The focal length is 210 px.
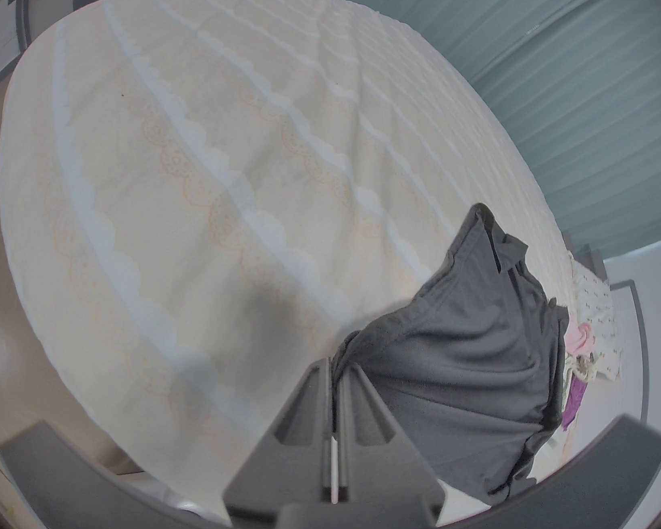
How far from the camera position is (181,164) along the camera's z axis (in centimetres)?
9.9

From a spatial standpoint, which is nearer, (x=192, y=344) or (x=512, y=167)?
(x=192, y=344)

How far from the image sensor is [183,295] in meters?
0.089

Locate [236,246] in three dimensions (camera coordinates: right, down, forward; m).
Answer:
(-0.050, -0.009, 0.106)

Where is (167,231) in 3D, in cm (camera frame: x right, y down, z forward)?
(-8.4, -1.6, 9.0)

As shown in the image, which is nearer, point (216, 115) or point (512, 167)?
point (216, 115)

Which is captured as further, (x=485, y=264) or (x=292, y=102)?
(x=485, y=264)

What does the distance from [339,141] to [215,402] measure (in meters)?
0.193

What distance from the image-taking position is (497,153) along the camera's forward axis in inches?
16.68

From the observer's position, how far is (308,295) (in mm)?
118

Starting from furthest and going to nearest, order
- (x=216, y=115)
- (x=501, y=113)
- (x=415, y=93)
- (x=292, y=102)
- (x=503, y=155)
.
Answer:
(x=501, y=113) → (x=503, y=155) → (x=415, y=93) → (x=292, y=102) → (x=216, y=115)

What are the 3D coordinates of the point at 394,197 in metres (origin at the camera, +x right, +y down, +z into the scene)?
(0.055, -0.057, 0.168)

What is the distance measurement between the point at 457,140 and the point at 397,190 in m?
0.241

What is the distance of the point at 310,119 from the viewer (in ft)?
0.485

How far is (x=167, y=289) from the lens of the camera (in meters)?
0.085

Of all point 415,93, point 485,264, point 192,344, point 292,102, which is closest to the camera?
point 192,344

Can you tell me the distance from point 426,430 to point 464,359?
0.067m

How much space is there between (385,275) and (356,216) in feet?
0.152

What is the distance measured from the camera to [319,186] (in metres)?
0.137

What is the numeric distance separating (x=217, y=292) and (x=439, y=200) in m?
0.219

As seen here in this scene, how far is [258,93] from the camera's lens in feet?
0.433

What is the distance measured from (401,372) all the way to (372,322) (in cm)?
3.9

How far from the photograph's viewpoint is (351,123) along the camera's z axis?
0.550ft
